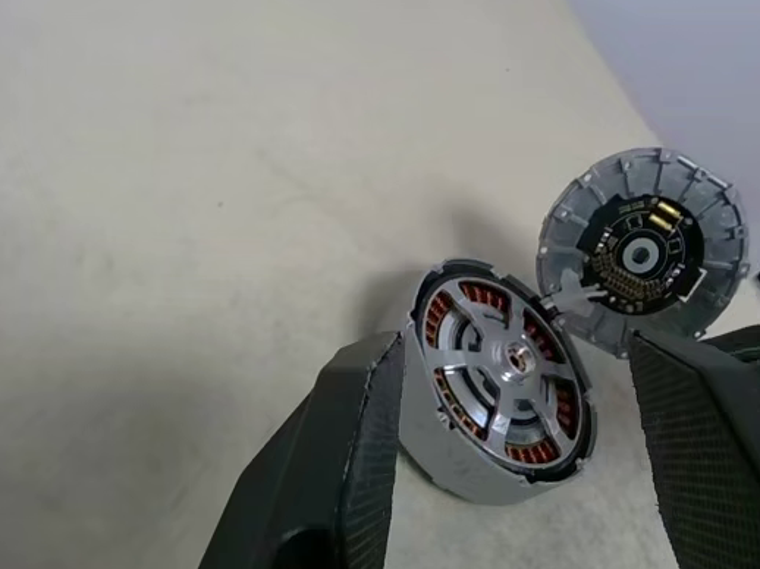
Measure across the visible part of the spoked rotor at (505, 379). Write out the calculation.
Actual size ≈ 7.6 cm
Edges: (457, 276), (548, 470)
Apparent size = √((548 - 457)² + (470 - 276)²) = 214 px
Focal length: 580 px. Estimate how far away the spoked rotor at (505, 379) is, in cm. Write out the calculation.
Depth = focal length · actual size / apparent size = 580 · 7.6 / 214 = 20.6 cm
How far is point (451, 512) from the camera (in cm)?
19.1
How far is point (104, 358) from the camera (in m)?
0.140
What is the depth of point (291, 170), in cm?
22.4
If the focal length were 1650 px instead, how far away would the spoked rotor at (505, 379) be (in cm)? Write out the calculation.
Depth = focal length · actual size / apparent size = 1650 · 7.6 / 214 = 58.6 cm
